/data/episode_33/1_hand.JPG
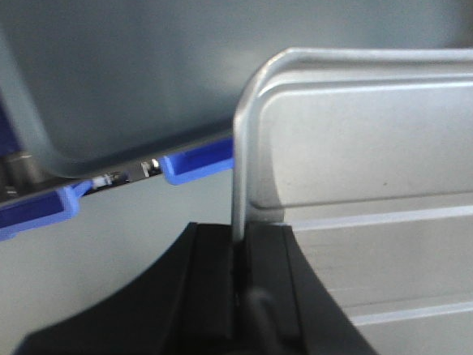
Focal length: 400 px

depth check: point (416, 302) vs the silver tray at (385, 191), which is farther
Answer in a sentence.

Point (416, 302), it's more distant.

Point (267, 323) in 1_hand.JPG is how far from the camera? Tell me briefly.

About 7.5 cm.

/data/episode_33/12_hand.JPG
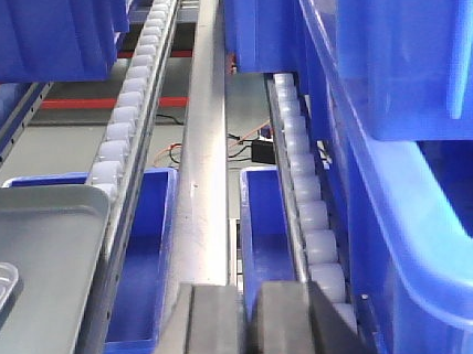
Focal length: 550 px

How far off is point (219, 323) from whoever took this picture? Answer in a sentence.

The camera is 9.6 cm from point (219, 323).

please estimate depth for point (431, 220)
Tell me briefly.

Approximately 16.9 cm.

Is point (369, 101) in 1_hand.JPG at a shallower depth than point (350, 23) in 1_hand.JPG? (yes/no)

Yes.

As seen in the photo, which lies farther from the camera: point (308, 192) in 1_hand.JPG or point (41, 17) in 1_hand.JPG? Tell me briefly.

Point (41, 17) in 1_hand.JPG, by depth.

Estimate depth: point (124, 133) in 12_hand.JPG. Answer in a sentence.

The camera is 57.5 cm from point (124, 133) in 12_hand.JPG.

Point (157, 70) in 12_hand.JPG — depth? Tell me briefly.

72.7 cm.

